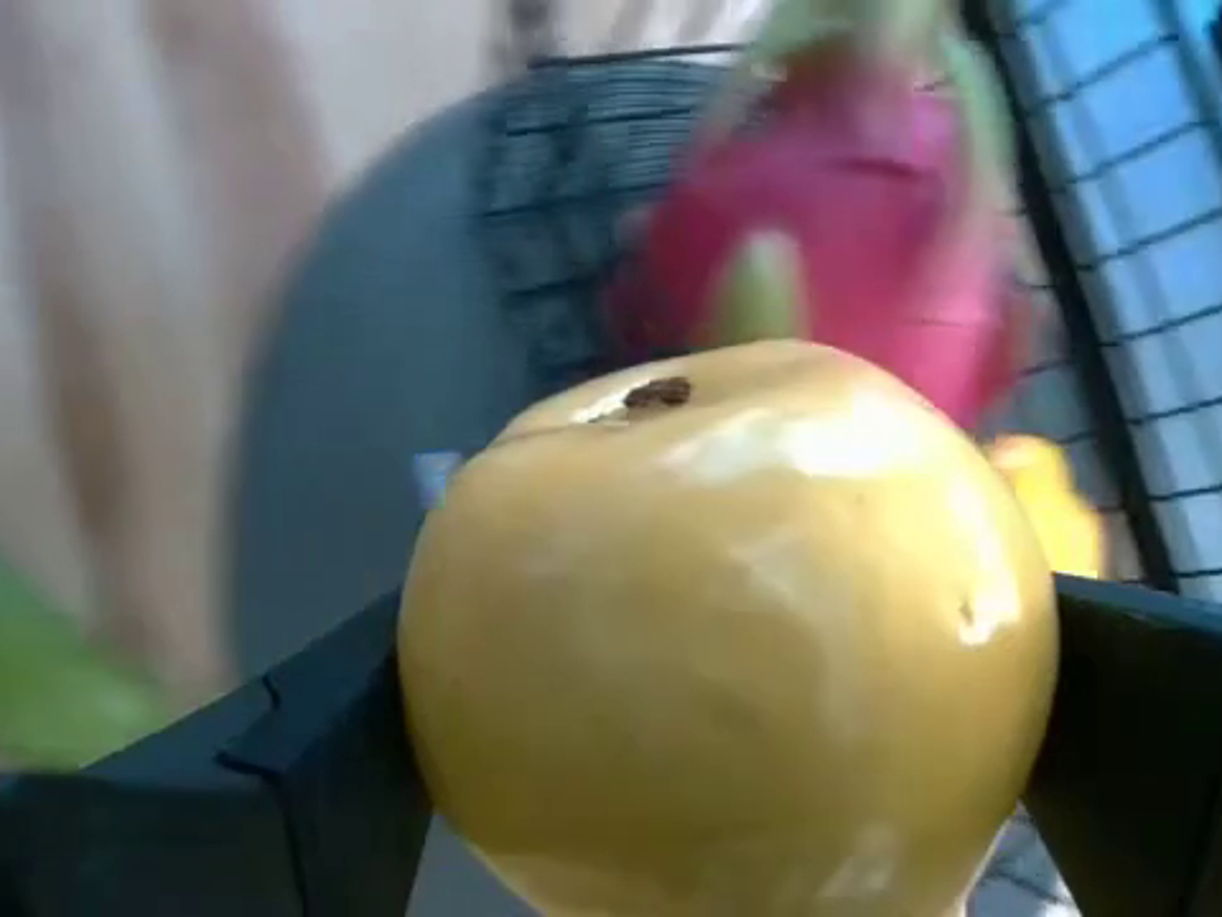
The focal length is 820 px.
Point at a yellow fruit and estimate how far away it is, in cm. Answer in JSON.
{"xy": [729, 615], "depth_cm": 6.5}
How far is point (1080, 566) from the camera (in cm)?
28.5
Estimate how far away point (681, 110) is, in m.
0.335
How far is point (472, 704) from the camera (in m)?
0.070
